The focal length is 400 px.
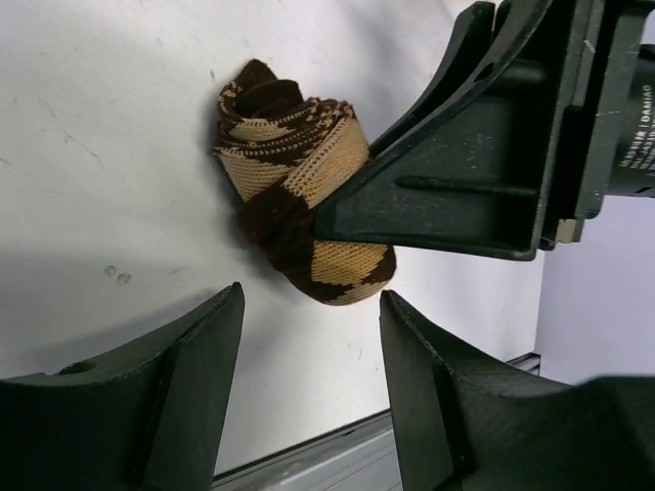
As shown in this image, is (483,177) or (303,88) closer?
(483,177)

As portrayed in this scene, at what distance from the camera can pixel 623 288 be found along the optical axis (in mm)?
640

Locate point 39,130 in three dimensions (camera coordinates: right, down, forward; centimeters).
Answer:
(-8.2, -3.4, 11.3)

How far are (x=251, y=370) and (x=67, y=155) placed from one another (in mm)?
115

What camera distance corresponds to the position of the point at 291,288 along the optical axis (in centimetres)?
20.0

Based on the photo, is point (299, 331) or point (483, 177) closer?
point (483, 177)

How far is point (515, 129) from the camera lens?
14.3 cm

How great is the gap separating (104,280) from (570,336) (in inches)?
29.63

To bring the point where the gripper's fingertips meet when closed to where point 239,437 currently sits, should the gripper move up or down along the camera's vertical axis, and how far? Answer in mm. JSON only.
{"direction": "down", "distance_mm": 69}

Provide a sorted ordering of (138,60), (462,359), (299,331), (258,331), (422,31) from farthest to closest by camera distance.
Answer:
(422,31), (299,331), (258,331), (138,60), (462,359)

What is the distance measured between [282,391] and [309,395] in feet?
0.075

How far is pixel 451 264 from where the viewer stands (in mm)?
363

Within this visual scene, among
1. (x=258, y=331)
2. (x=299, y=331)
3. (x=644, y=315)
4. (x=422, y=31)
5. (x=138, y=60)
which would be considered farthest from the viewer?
(x=644, y=315)

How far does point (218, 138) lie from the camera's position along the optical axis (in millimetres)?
148

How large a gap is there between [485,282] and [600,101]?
33.7cm

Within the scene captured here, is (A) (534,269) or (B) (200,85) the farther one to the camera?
(A) (534,269)

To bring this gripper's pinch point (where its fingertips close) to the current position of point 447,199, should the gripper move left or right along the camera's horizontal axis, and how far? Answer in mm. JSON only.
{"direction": "right", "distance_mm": 51}

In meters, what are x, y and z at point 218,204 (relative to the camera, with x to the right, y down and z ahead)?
(-0.044, -0.018, 0.163)

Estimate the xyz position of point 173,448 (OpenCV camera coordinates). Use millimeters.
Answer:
(-32, 43, 84)

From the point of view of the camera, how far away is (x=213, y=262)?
0.163 metres

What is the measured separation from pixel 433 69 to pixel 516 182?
0.196m

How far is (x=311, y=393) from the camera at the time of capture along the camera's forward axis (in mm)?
219

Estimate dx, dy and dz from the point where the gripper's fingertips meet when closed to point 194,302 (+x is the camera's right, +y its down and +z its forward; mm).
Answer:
(-46, 4, 9)

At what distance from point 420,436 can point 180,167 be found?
120mm

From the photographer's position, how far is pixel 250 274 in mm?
179

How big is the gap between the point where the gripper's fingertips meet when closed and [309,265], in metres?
0.015

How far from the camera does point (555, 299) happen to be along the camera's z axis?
2.289 ft
